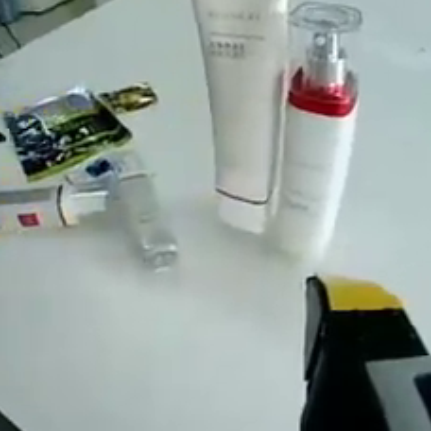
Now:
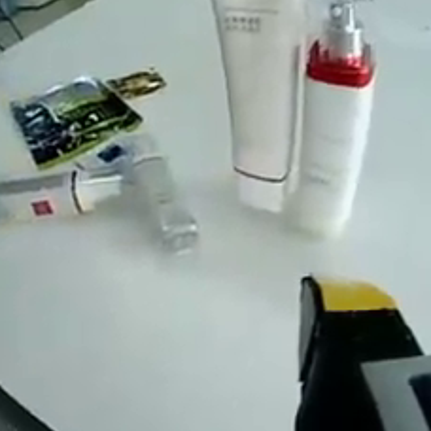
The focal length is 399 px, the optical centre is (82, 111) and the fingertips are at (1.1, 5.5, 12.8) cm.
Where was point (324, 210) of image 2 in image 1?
[304, 234]
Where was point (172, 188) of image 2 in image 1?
[155, 206]
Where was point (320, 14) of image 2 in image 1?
[304, 42]
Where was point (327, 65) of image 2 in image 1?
[309, 93]
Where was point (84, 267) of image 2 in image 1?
[68, 281]
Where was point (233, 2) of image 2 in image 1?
[218, 27]
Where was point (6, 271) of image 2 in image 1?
out of view
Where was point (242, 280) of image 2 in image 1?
[224, 299]
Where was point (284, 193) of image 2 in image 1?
[266, 215]
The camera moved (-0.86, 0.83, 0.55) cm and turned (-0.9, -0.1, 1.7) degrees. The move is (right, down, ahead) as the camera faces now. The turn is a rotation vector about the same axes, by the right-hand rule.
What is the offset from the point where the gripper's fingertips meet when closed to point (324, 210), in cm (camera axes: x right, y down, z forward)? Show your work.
Same point in image 1: (304, 234)
Lens distortion: too large to triangulate
Depth ~ 21.4 cm
Right of the camera ~ 15.4 cm
Down from the camera ~ 6.3 cm
Offset = (right, down, depth) - fingertips = (15.4, 6.3, 21.4) - (1.1, 5.5, 12.8) = (14.3, 0.8, 8.6) cm
Between the fingers? no
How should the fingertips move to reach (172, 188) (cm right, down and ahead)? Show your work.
Same point in image 1: (155, 206)
Lens distortion: small
Without the rotation = (155, 206) rotated by (0.9, 0.1, -1.7) degrees = (158, 197)
Shift in x = 158 - 172 = -14 px
Pixels from centre = 158 - 82 = 76 px
Depth = (focal length * move right - pixels from centre * move ahead) / shift = (399 * (-0.86) - 76 * 0.55) / (-14) = (-343.14 - 41.8) / (-14) = -384.94 / (-14) = 27.5 cm
Right of the camera ~ 6.4 cm
Down from the camera ~ 5.5 cm
Offset = (right, down, depth) - fingertips = (6.4, 5.5, 27.5) - (1.1, 5.5, 12.8) = (5.3, 0.0, 14.7) cm
Between the fingers? no
